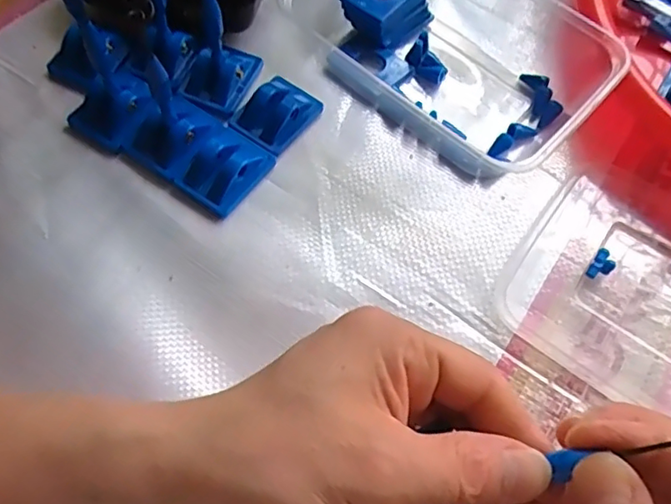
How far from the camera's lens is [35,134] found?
12.07 inches

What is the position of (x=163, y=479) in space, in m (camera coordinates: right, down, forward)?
(-0.051, 0.067, 0.171)

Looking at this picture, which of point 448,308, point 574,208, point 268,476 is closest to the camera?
point 268,476

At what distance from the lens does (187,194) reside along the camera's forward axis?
0.295 m

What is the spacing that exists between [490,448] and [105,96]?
0.826 ft

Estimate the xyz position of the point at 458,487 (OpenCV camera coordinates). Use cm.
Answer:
(3.7, 7.0, 17.5)

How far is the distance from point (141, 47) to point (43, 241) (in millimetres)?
128

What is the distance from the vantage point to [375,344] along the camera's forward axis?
0.625 ft

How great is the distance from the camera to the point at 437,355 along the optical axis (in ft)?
0.643

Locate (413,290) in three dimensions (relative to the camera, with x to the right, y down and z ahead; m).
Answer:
(0.037, 0.018, 0.278)

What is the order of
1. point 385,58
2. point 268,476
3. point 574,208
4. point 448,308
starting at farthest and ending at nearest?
point 385,58, point 574,208, point 448,308, point 268,476

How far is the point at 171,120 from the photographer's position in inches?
11.61

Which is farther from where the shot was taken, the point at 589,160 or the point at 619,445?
the point at 589,160

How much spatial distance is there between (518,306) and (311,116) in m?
0.150

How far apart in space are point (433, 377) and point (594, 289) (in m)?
0.133

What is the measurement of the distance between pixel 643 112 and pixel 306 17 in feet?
0.677

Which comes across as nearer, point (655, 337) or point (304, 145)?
point (655, 337)

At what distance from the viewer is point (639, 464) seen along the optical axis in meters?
0.184

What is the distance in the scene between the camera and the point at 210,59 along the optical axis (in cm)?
31.9

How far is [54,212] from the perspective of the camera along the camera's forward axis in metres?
0.285

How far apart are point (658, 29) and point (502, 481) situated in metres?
0.315

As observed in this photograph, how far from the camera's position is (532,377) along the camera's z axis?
264 mm
